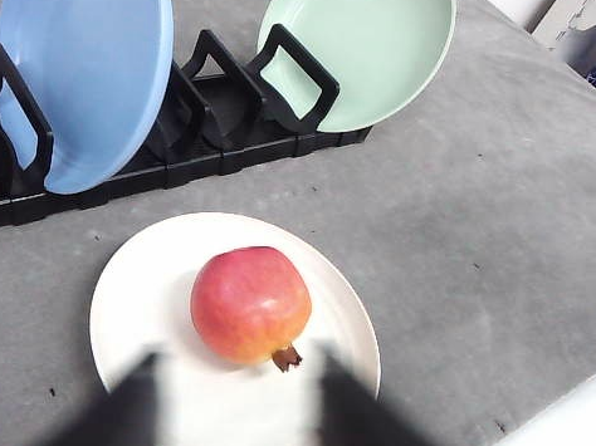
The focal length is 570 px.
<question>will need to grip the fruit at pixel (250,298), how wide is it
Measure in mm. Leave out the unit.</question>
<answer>77</answer>
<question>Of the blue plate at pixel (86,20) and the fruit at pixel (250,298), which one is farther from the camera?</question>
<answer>blue plate</answer>
